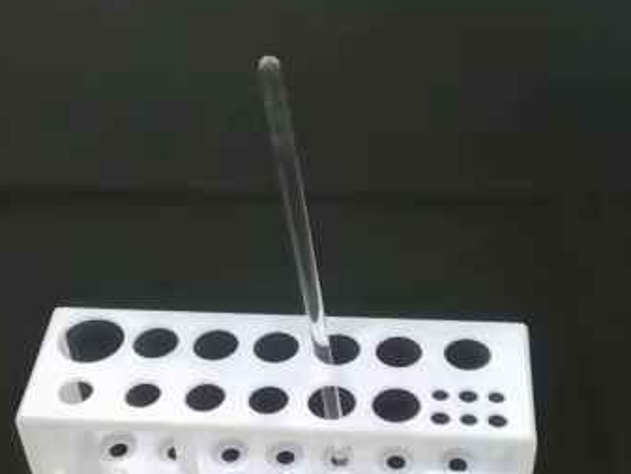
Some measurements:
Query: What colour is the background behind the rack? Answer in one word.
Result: Black
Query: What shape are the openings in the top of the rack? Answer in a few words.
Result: Round holes
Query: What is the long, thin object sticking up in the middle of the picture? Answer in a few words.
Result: A clear glass rod
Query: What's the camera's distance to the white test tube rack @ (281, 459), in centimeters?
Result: 53.3
